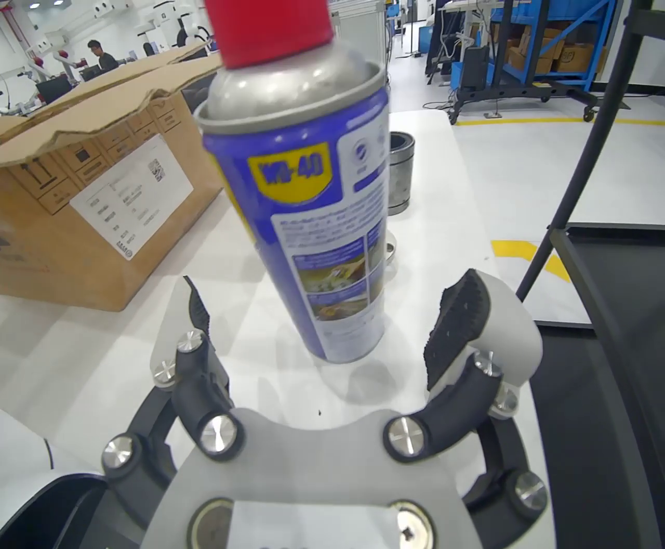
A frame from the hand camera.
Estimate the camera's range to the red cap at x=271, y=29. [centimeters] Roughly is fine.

Approximately 6 centimeters.

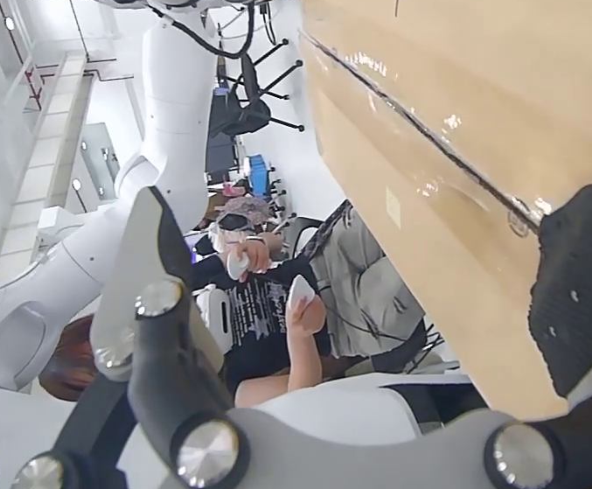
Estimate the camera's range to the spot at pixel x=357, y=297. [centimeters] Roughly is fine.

Approximately 109 centimeters.

